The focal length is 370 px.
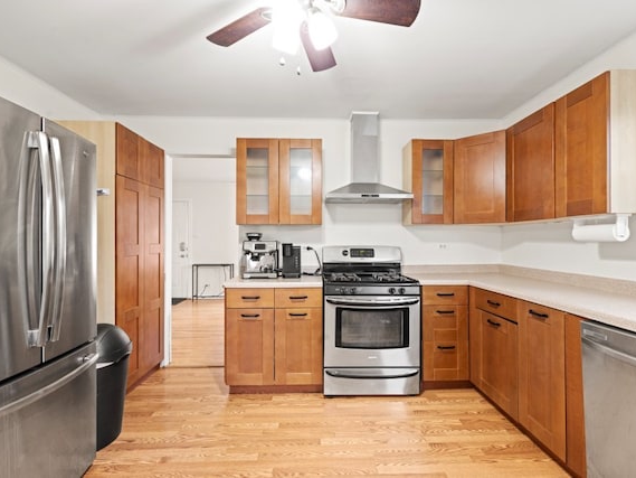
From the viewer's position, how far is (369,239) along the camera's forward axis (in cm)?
364

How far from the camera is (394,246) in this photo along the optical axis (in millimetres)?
3608

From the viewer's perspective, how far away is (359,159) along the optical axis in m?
3.49

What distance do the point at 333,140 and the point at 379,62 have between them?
1212 millimetres

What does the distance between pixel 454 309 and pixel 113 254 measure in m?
2.63

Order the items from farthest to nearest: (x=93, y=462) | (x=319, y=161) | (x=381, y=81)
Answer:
(x=319, y=161) > (x=381, y=81) > (x=93, y=462)

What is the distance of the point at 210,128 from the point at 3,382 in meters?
2.78

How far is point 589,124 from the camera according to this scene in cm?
202

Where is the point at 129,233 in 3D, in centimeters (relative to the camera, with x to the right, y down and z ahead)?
(-145, -4, 287)

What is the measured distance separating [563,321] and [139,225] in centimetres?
301

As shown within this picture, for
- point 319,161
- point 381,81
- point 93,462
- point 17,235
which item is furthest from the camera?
point 319,161

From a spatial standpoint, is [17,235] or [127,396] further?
[127,396]

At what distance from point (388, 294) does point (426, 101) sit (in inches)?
67.6

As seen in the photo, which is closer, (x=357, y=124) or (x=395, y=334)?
(x=395, y=334)

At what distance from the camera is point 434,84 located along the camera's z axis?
2.86 meters

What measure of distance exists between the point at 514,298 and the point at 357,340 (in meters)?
1.20

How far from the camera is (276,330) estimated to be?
9.70 feet

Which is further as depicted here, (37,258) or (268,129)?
(268,129)

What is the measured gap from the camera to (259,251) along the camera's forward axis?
3328mm

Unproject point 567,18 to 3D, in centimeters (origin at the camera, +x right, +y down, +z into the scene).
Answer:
(137, -121, 200)

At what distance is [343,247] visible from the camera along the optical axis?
3521 mm

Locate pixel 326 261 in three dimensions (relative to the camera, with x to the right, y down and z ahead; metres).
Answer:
(0.09, 0.21, 3.52)

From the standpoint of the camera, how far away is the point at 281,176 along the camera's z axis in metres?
3.31
